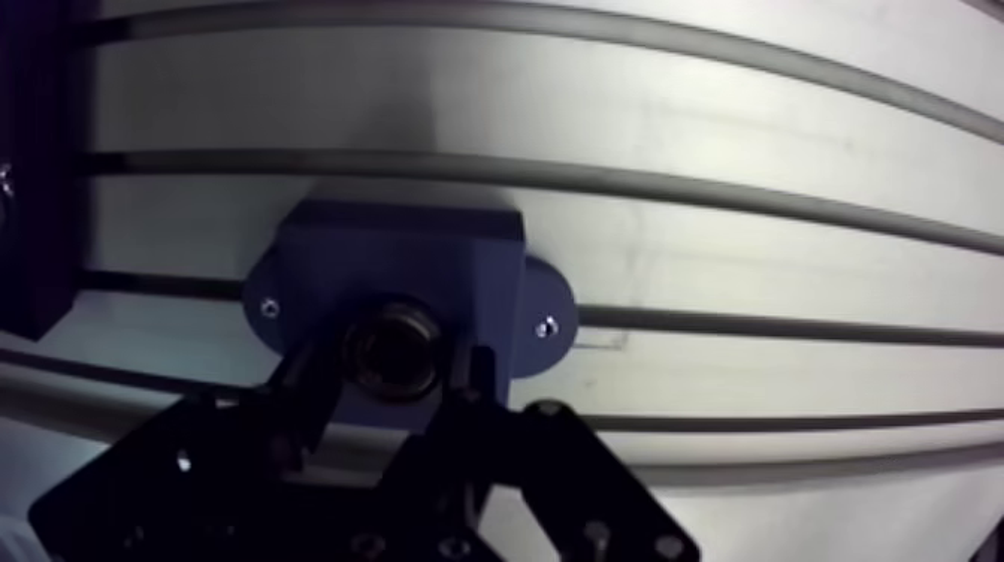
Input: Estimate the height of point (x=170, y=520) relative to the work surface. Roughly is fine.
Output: 120 mm
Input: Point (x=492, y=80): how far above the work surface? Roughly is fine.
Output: 0 mm
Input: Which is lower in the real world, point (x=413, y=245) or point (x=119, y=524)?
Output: point (x=413, y=245)
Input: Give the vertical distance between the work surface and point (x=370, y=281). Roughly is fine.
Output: 25 mm
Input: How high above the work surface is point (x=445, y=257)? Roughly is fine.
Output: 24 mm
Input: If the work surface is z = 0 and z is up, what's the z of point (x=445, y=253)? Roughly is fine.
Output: 24 mm
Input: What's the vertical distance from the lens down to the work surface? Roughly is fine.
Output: 178 mm
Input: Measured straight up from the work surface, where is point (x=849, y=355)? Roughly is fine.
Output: 0 mm
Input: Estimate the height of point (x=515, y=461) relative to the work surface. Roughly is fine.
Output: 86 mm
